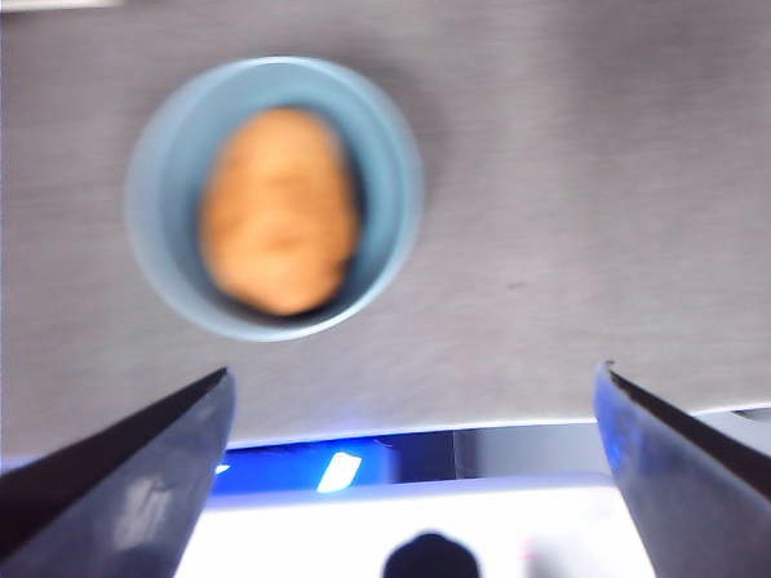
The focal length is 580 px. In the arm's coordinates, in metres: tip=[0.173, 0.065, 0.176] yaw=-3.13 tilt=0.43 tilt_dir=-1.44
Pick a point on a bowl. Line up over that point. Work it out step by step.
Bowl: pixel (274, 195)
Where the gripper would land: (438, 337)
Offset right in the picture ≈ -0.068 m
Offset up in the picture ≈ 0.062 m
Picture right, in the arm's axes = (cos(yaw), sin(yaw)) = (cos(-3.13), sin(-3.13)) = (-1.000, -0.012)
Picture up, in the arm's axes = (-sin(yaw), cos(yaw)) = (0.012, -1.000)
Move = offset right × picture right + offset up × picture up = -0.068 × (-1.000, -0.012) + 0.062 × (0.012, -1.000) = (0.069, -0.061) m
Target = tip + move = (0.173, 0.065) + (0.069, -0.061) = (0.242, 0.004) m
Length of the move = √(0.069² + (-0.061)²) = 0.092 m
Lined up before moving (within 0.02 m)? 0.092 ≥ 0.02, so no
